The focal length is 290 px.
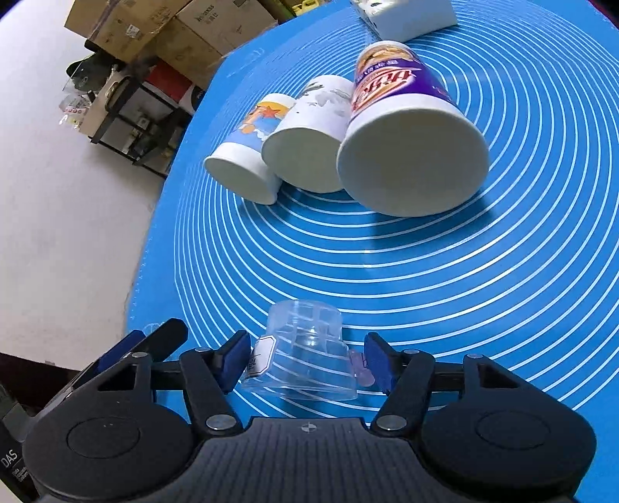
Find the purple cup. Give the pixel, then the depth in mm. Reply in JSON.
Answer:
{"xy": [406, 135], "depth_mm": 114}

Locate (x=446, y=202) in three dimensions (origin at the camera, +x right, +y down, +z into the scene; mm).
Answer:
(79, -40, 150)

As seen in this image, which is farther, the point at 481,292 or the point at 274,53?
the point at 274,53

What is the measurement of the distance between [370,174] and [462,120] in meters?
0.055

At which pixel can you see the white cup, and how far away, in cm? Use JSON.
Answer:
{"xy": [310, 135], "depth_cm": 16.0}

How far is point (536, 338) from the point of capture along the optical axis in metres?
0.113

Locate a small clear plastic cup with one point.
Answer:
(306,356)

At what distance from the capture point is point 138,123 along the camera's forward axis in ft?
3.204

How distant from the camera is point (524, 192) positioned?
13.4cm

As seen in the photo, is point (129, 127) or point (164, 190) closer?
point (164, 190)

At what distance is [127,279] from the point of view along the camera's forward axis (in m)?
1.206

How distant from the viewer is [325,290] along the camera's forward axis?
0.195 meters

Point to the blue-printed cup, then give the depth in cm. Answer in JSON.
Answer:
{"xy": [247, 154], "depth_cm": 19.6}

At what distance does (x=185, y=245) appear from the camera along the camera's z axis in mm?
311

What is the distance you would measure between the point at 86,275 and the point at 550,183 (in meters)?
1.467

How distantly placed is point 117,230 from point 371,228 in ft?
4.396

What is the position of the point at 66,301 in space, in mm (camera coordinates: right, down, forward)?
(-1086, 130, 950)

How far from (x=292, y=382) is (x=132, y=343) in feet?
0.628

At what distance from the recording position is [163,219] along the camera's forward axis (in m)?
0.368

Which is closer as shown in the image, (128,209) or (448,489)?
(448,489)

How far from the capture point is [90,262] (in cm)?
103.3
